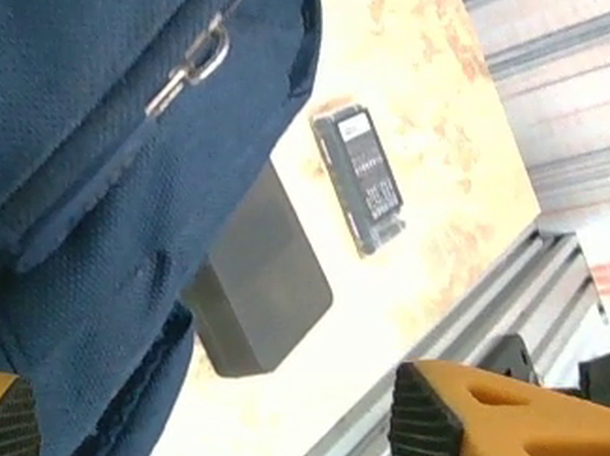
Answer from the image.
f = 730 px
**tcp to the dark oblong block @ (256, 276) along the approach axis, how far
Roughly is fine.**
Approximately 19 centimeters.

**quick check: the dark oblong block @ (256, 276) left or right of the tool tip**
Right.

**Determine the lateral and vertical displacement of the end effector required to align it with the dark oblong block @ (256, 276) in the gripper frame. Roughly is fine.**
2 centimeters right, then 13 centimeters down.

